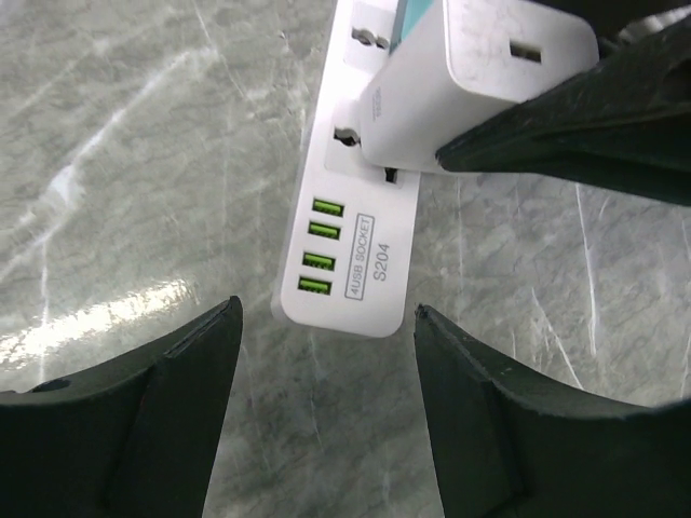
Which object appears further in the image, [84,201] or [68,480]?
[84,201]

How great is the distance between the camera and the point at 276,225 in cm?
19.0

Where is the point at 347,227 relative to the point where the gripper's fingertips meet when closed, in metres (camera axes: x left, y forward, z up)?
(-0.007, 0.016, 0.031)

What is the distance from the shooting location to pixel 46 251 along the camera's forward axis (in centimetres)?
16.4

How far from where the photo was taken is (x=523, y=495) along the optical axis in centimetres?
6.5

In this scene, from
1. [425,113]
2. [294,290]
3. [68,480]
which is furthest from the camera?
[294,290]

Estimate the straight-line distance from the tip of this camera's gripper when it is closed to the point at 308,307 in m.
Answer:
0.010

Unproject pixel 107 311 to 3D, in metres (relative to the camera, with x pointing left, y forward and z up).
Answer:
(0.094, 0.166, -0.020)

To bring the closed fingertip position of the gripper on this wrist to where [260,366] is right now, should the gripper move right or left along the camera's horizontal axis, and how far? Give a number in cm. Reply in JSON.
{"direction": "left", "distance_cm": 2.9}

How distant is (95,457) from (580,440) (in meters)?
0.067

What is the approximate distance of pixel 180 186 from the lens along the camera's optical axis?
182 millimetres

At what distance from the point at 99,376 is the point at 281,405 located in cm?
10.5

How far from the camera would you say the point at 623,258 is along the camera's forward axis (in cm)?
23.7

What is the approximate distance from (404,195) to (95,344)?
0.445 feet

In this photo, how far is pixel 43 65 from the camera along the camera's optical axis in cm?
17.7

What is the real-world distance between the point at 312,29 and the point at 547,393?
0.205 meters

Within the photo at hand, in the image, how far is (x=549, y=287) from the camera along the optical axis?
221 mm

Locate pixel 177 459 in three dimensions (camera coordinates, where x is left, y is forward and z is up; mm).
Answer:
(37, 94, -44)

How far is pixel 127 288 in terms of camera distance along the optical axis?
16.9cm

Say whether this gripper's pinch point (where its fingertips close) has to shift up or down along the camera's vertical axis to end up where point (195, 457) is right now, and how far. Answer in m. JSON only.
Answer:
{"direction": "down", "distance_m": 0.031}

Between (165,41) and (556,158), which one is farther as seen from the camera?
(165,41)

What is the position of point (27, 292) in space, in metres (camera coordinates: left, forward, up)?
(0.121, 0.160, -0.012)

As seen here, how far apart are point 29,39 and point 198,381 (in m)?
0.173

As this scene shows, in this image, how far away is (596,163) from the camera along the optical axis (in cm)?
12.5

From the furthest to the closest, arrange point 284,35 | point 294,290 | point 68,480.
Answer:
point 284,35
point 294,290
point 68,480

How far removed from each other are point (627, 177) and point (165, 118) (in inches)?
7.03
